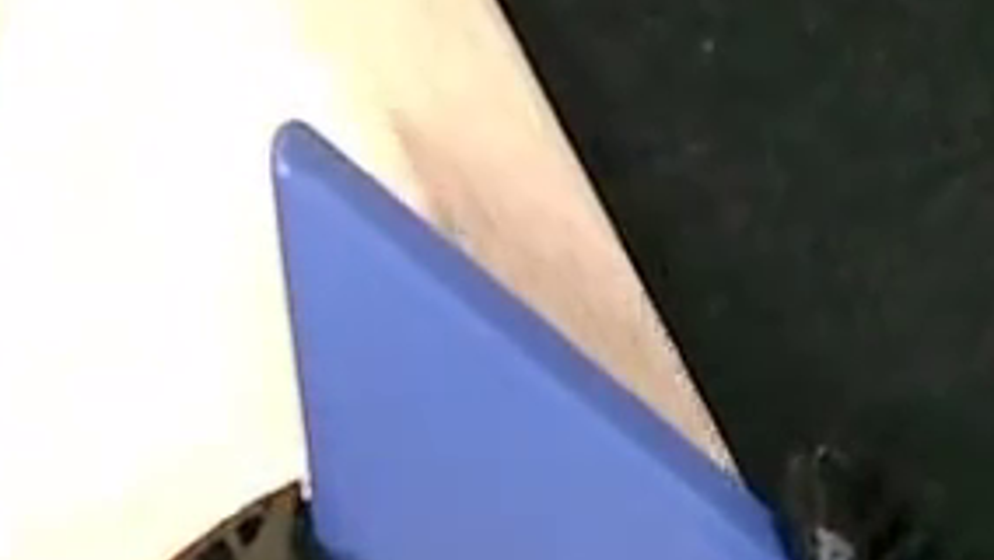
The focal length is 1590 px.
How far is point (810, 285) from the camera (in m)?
0.14
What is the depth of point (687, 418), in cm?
13.8
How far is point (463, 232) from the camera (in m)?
0.13
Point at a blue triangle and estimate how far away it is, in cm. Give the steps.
Position in the image: (544, 558)
Opposite edges: (318, 521), (716, 468)
Size in pixels = √((716 - 318)² + (521 - 468)²) = 402 px
True size ≈ 3.0 cm
Distance = focal length · true size / size in pixels = 1590 · 3.0 / 402 = 11.9 cm
